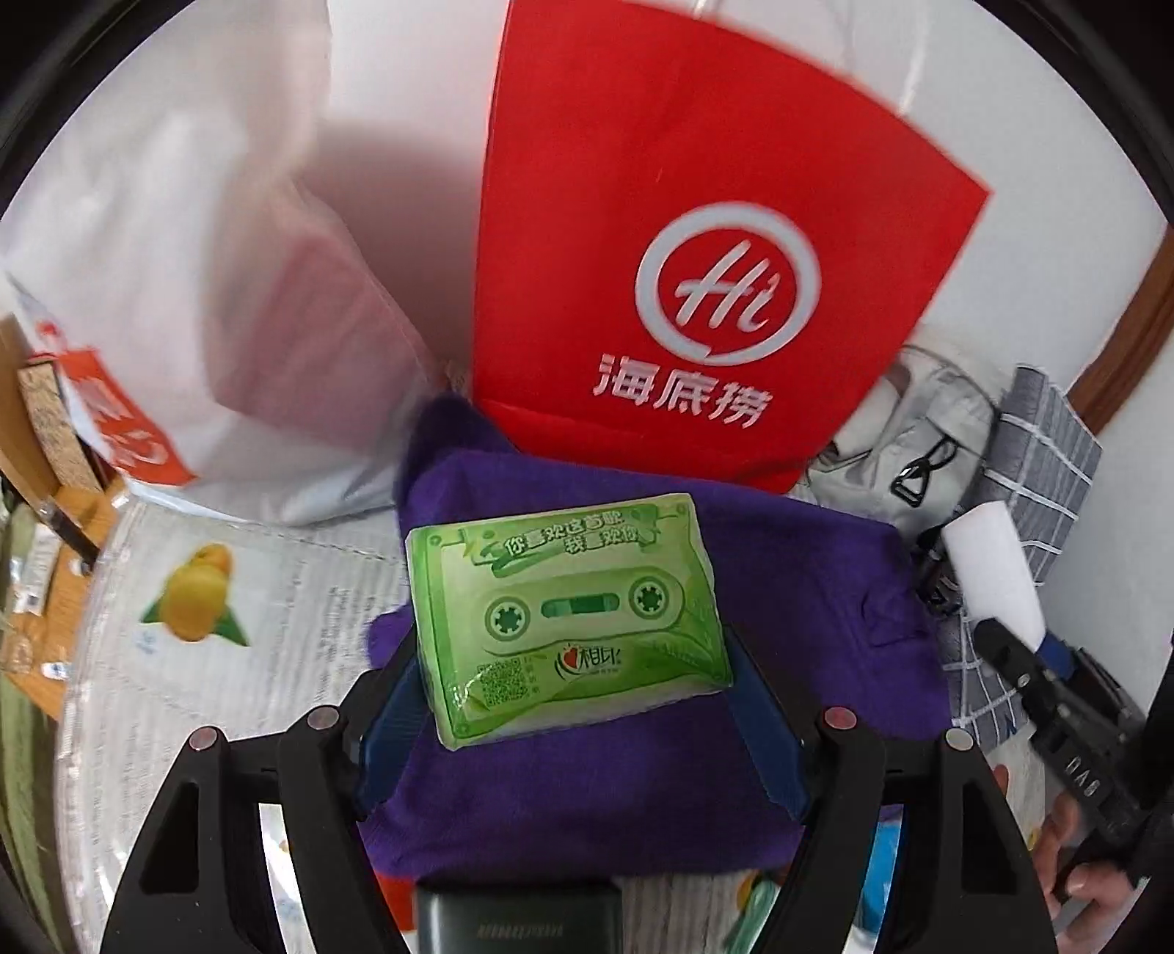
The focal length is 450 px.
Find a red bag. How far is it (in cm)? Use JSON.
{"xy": [715, 240], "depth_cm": 15.7}
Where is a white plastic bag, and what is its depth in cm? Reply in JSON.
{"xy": [238, 362], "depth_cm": 11.7}
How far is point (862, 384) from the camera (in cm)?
21.4
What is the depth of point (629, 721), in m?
0.21
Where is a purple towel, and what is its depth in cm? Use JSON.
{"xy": [654, 793], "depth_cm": 19.5}
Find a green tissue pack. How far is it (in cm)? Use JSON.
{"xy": [585, 614], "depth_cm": 9.1}
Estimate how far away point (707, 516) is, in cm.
27.4
